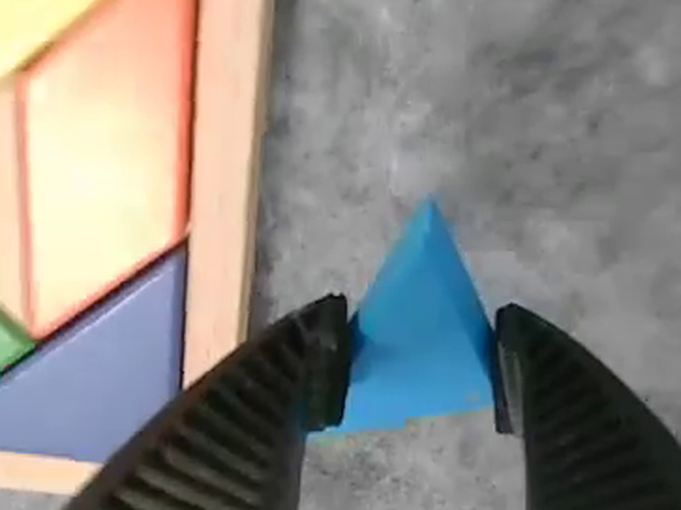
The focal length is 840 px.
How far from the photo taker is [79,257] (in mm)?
150

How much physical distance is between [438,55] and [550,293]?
0.049 metres

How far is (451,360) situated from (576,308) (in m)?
0.040

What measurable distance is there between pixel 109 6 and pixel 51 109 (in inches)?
0.78

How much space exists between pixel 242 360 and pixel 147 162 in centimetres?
4.6

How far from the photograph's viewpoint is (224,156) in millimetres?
140

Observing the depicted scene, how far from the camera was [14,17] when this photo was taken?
132 mm

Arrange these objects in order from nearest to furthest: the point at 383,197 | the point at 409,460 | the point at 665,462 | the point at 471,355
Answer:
the point at 665,462 → the point at 471,355 → the point at 383,197 → the point at 409,460

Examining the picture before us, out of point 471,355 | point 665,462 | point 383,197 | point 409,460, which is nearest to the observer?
point 665,462

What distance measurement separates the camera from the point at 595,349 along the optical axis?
6.20 inches

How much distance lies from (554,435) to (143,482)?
0.148 feet

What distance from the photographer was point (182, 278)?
0.152 m

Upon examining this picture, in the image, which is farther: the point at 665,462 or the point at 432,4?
the point at 432,4

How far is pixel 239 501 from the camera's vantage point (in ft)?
0.296

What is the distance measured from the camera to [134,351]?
0.159 metres

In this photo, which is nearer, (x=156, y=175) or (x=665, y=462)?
(x=665, y=462)

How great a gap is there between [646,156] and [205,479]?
0.294ft

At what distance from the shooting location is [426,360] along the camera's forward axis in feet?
0.416

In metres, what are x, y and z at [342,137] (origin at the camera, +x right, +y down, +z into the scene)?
(0.000, -0.020, 0.146)

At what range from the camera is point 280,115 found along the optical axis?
14.5 centimetres

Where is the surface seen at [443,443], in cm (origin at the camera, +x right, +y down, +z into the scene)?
(2.1, 3.8, 17.2)

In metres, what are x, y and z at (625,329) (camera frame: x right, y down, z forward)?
(0.053, 0.014, 0.154)

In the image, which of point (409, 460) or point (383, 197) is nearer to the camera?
point (383, 197)
